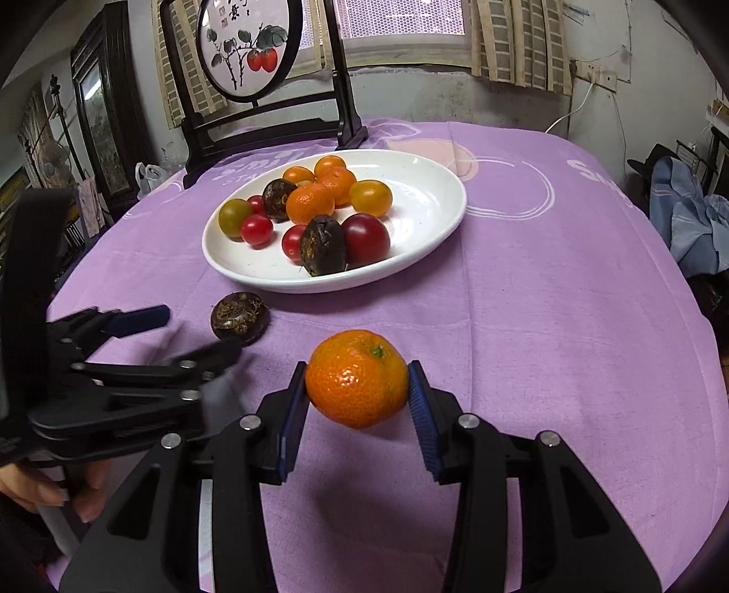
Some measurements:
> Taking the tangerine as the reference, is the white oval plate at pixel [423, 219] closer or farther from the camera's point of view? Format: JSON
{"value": "farther"}
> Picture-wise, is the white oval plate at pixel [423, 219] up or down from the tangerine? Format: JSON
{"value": "up"}
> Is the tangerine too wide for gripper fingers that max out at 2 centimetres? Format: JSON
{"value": true}
